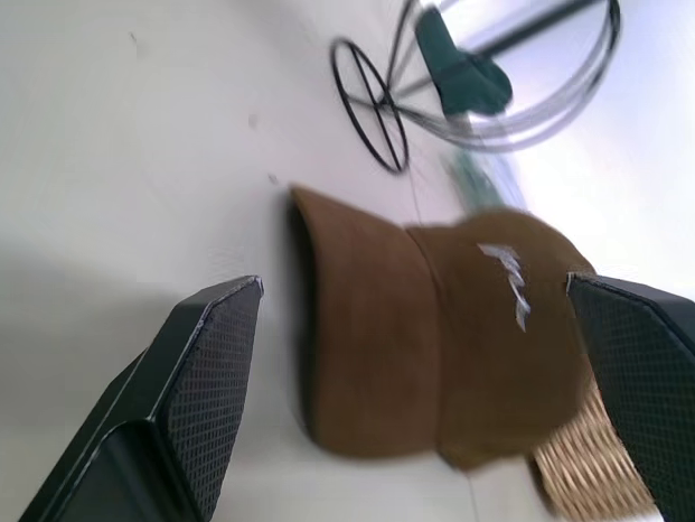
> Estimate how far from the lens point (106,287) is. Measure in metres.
approx. 0.108 metres
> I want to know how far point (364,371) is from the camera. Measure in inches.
approx. 6.7 inches
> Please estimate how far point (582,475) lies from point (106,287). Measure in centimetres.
approx. 39.6 centimetres
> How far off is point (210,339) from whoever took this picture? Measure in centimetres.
approx. 7.1 centimetres
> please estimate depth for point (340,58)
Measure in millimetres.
approx. 301 millimetres
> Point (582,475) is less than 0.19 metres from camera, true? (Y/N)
N
